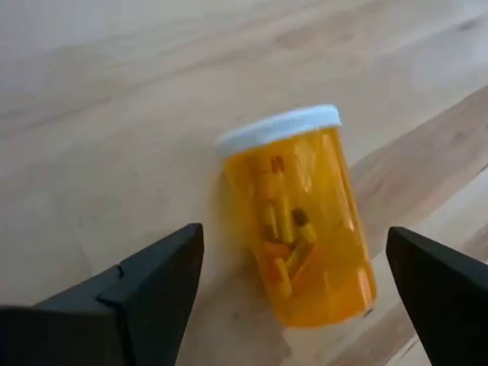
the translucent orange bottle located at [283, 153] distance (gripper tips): 3.1 centimeters
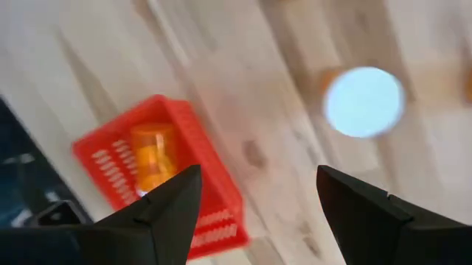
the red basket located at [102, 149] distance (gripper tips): 19.1 centimeters
